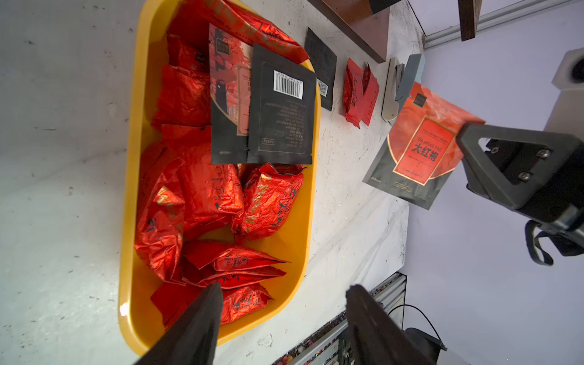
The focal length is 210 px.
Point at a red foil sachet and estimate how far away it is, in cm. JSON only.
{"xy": [272, 186], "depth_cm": 19.5}
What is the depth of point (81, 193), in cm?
14.9
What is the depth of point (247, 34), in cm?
15.6
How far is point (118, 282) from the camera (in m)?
0.17
